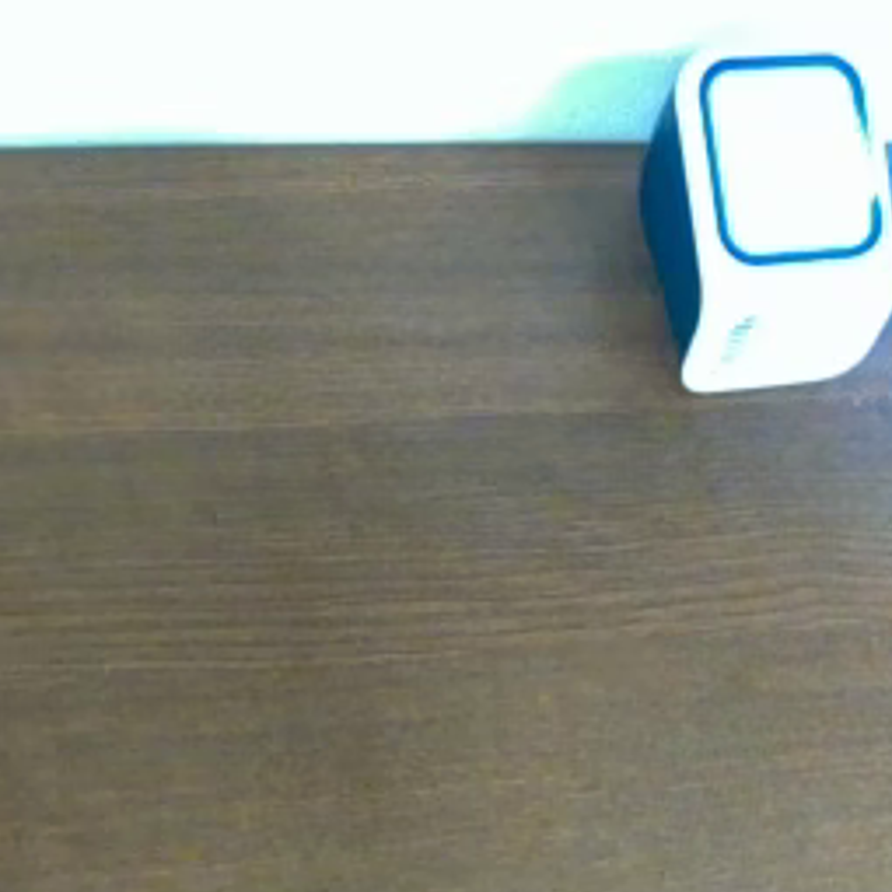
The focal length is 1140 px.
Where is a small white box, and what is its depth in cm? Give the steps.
Pixel: (771, 229)
Endpoints: (746, 55), (790, 384)
Apparent size = √((790 − 746)² + (384 − 55)²) = 332 px
Actual size ≈ 13.7 cm
Depth = focal length × actual size ÷ apparent size = 1140 × 13.7 ÷ 332 = 47.0 cm
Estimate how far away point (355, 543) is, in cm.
46.3
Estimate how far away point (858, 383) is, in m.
0.523
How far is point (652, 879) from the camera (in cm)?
43.1
